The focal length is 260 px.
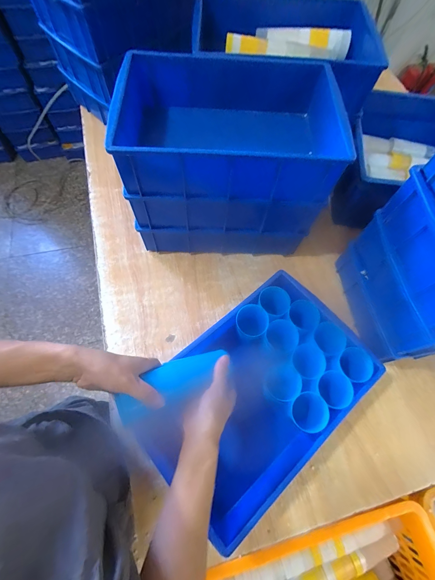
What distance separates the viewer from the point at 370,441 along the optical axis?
53.7 centimetres

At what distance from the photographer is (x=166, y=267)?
2.189 feet

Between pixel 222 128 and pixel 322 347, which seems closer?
pixel 322 347

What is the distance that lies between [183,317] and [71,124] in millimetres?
1730

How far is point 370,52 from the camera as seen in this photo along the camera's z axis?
620 mm

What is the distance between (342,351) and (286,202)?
307 mm

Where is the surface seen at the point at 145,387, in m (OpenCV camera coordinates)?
(-0.096, 0.129, 0.349)

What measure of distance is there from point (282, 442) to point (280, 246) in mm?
424

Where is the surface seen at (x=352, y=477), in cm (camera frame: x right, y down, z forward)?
(26.3, 36.5, 51.1)

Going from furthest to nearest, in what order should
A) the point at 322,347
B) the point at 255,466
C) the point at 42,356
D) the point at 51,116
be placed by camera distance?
the point at 51,116 → the point at 322,347 → the point at 255,466 → the point at 42,356

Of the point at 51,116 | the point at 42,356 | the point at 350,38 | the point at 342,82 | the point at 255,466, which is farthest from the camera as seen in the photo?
the point at 51,116

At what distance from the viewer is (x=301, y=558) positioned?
20.26 inches

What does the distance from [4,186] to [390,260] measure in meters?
2.376

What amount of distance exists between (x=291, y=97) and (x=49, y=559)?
2.704 feet

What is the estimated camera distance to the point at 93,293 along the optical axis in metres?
1.426

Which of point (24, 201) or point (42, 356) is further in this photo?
point (24, 201)

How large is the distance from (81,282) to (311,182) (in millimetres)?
1370

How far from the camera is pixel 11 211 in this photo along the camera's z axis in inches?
66.19

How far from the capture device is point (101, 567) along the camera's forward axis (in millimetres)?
216

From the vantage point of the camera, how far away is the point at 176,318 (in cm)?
60.6

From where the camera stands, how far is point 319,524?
18.76 inches

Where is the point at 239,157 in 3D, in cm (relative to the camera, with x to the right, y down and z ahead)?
(3.6, -21.1, 41.8)
